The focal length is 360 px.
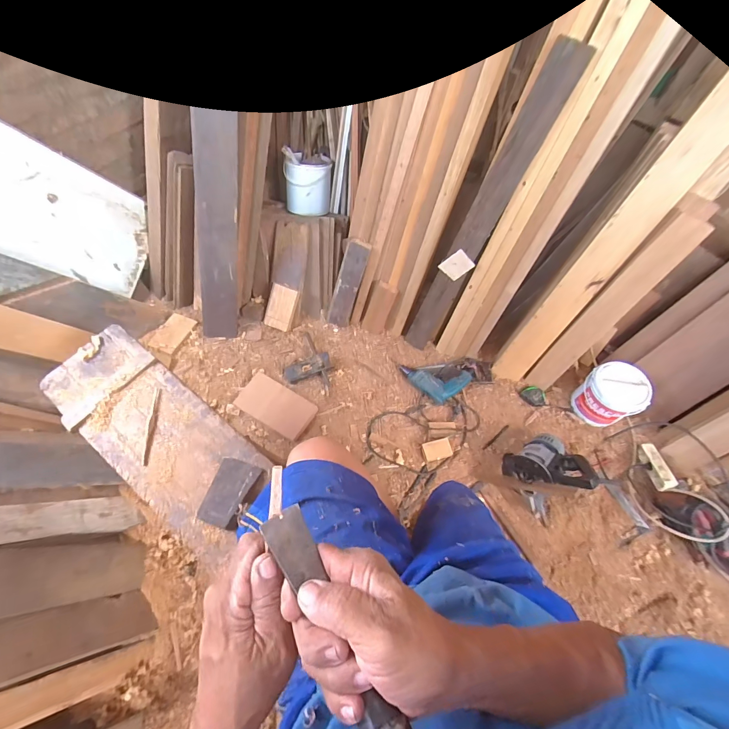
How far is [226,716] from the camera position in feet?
0.772

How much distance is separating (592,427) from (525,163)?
950 mm

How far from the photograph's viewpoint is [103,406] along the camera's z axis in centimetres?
70.1

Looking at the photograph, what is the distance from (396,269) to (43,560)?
3.947ft

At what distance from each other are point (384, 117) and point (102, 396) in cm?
96.4

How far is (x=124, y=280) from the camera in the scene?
1395mm

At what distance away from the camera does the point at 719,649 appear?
0.832 ft

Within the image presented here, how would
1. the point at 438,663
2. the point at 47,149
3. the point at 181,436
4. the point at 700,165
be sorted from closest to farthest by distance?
the point at 438,663
the point at 181,436
the point at 700,165
the point at 47,149

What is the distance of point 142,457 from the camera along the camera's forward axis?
659 millimetres

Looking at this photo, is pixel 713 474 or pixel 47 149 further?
pixel 713 474

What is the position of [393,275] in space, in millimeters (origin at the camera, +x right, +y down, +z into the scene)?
(104, -319, 1293)

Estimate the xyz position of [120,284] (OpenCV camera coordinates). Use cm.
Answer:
(-93.5, -30.9, 138.9)

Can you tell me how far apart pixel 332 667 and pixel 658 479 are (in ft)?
4.702

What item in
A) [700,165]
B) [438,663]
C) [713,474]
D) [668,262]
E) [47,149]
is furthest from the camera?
[713,474]

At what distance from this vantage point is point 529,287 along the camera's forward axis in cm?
142.6

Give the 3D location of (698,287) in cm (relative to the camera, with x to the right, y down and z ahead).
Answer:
(103.7, -24.0, 112.5)

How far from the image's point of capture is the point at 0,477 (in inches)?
32.78

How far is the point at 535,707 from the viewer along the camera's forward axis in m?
0.257

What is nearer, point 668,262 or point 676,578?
point 668,262

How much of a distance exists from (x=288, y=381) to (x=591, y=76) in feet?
3.869

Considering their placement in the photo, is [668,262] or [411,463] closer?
[668,262]

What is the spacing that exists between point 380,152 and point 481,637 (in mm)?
1128

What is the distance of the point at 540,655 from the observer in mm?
271
